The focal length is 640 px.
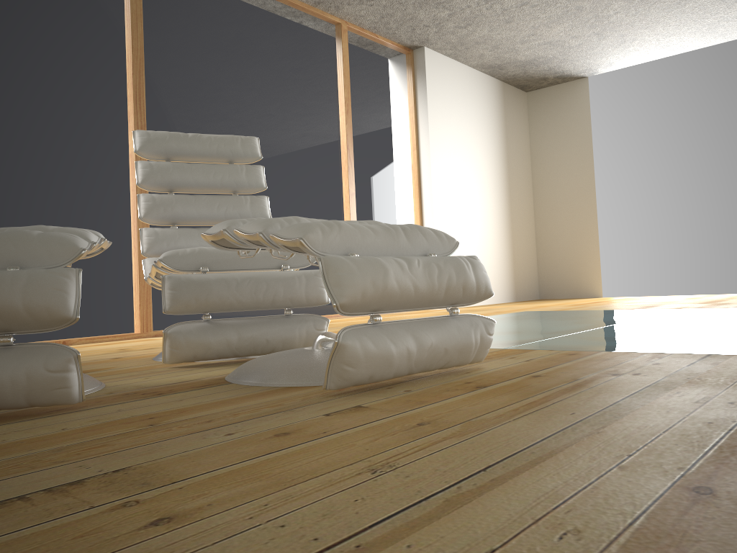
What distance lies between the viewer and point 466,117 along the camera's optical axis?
21.2ft

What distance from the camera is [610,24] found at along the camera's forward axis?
565 centimetres

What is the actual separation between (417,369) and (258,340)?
0.80m

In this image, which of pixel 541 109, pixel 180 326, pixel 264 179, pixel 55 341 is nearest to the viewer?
pixel 180 326

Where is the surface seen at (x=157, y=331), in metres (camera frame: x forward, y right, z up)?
(3.77, -1.25, -0.44)

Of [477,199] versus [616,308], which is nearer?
[616,308]

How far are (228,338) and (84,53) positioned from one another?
2336mm

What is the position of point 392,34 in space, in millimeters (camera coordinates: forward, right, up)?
(5623, 213, 1966)

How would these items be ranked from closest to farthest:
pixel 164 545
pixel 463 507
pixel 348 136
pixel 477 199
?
pixel 164 545, pixel 463 507, pixel 348 136, pixel 477 199

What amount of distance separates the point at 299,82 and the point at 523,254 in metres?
3.52

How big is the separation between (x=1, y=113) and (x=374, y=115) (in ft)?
10.0

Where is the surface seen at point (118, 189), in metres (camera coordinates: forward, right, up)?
(3.67, -1.44, 0.39)

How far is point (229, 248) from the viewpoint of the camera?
1.78 m

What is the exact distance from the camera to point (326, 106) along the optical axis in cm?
508

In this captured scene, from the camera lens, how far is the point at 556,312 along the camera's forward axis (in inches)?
172

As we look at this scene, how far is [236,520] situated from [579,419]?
0.61m

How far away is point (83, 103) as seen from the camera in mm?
3547

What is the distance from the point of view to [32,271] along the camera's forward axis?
132cm

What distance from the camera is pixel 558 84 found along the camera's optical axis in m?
7.30

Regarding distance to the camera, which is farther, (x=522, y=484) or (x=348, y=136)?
(x=348, y=136)

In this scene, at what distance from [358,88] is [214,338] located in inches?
148

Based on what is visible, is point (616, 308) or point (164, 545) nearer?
point (164, 545)

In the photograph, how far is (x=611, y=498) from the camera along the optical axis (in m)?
0.65
